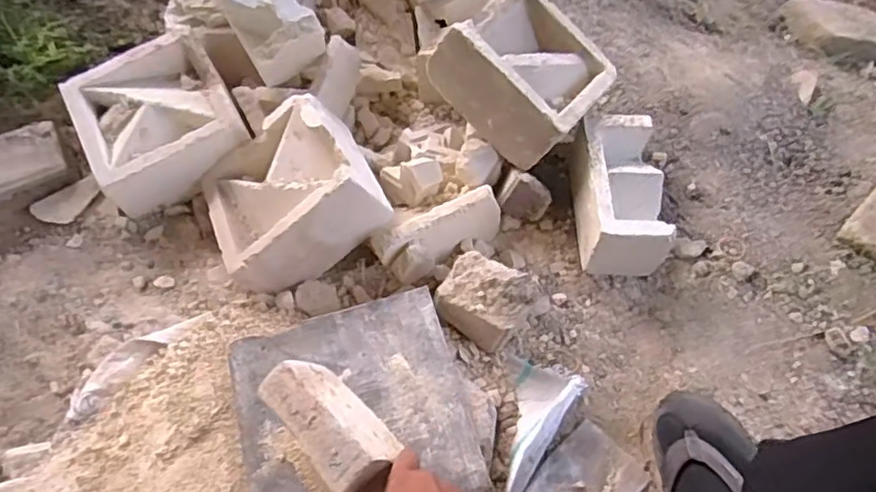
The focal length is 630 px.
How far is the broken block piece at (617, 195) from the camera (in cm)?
86.6
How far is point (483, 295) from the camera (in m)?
0.73
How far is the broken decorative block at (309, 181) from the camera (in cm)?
84.4
